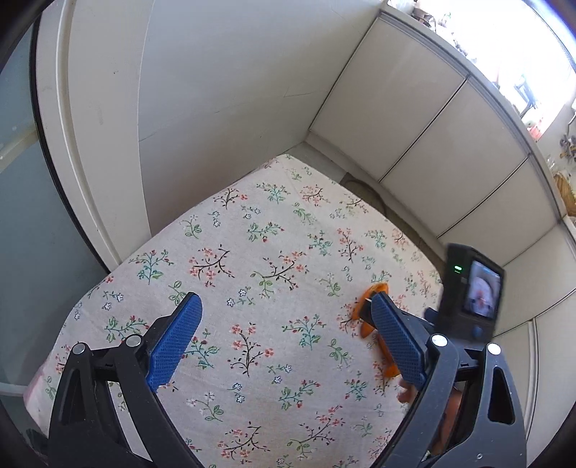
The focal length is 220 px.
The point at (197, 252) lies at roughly 25.1cm from the camera.
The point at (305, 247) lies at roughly 31.6cm from the camera.
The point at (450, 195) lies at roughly 74.7cm from the camera.
